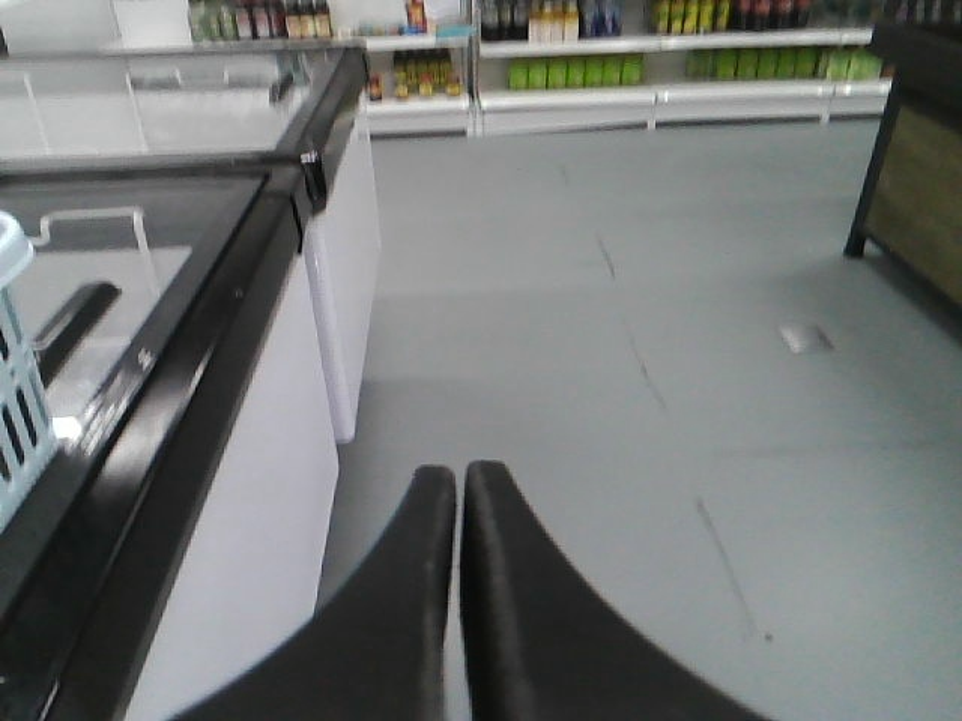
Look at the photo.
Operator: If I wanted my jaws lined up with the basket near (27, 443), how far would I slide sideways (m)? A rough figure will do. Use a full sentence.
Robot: Laterally, the basket near (27, 443) lies away from the gripper tips by 0.24m to the left.
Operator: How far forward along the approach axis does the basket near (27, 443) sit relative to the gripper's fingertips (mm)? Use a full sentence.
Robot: Looking down the gripper's axis, the fingertips are behind the basket near (27, 443) by 272mm.
